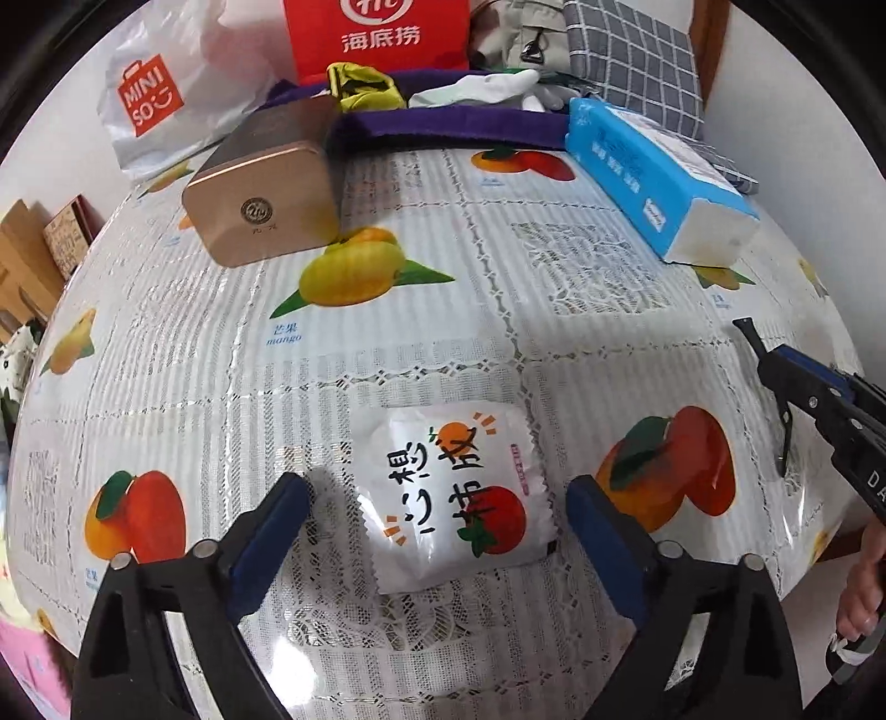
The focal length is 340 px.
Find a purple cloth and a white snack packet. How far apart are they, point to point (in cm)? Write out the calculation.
Purple cloth: at (453, 126), depth ~ 20.7 cm
White snack packet: at (450, 483), depth ~ 10.9 cm
Offset across the image ~ 23.2 cm
Depth offset = 20.7 - 10.9 = 9.8 cm
Straight-line distance = sqrt(offset across the image**2 + depth offset**2) = sqrt(23.2**2 + 9.8**2) = 25.2 cm
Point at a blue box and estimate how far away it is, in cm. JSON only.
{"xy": [684, 208], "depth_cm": 13.4}
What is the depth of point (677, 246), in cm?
15.9
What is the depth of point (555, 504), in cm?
11.1
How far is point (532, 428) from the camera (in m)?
0.125
